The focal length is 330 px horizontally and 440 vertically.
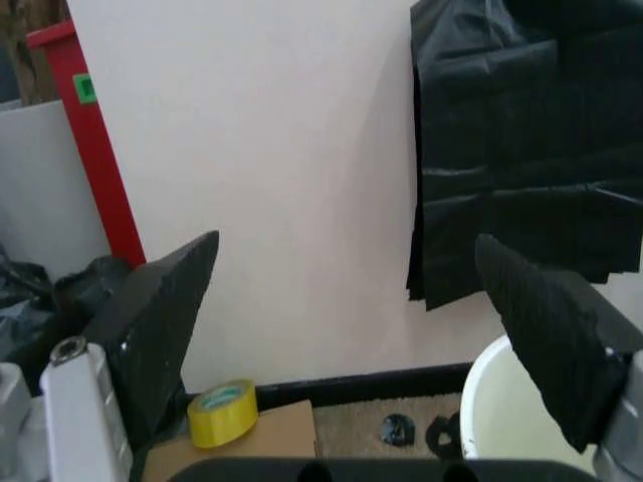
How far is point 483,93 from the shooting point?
38.1 centimetres

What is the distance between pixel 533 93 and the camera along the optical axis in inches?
15.25

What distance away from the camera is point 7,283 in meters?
0.405

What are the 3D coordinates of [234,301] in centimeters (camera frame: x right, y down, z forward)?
(-15.9, 7.8, 59.2)

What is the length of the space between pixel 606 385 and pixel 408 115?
449 mm

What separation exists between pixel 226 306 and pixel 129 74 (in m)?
0.319

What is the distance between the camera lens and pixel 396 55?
17.98 inches

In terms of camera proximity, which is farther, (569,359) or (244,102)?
(244,102)

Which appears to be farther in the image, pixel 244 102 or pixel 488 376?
pixel 244 102

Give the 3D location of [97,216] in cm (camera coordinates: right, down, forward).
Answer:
(-51.3, -4.9, 73.6)

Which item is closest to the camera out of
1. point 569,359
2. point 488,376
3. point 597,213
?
point 569,359

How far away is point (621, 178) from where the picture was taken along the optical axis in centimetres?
41.9

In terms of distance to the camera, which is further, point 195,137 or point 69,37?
point 69,37

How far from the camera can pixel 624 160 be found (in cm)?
41.3

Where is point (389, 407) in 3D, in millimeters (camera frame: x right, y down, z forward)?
(134, 241, 643)

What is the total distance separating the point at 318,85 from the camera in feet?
1.546

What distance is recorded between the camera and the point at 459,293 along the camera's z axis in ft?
1.476

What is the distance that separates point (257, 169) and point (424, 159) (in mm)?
255

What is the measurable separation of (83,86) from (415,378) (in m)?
0.764

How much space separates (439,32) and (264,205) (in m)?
0.310

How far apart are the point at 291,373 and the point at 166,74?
17.60 inches

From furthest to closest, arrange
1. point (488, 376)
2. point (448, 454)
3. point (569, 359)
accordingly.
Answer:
point (448, 454)
point (488, 376)
point (569, 359)

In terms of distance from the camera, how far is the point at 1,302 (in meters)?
0.389
